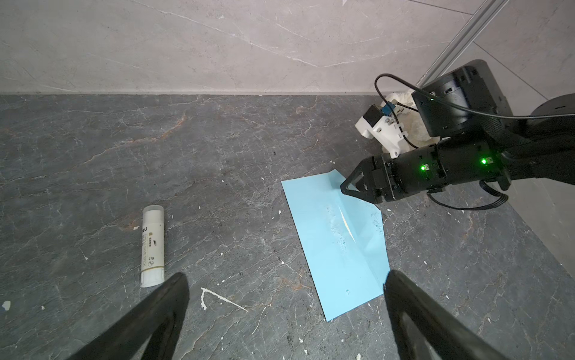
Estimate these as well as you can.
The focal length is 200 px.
Would a sideways shift to the camera's left take the gripper toward or away from the light blue envelope? Answer in JSON.
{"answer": "away from"}
If I tell the robot to shift its gripper leftward in the camera frame, will that help it reach the light blue envelope? Answer in JSON.
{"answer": "no"}
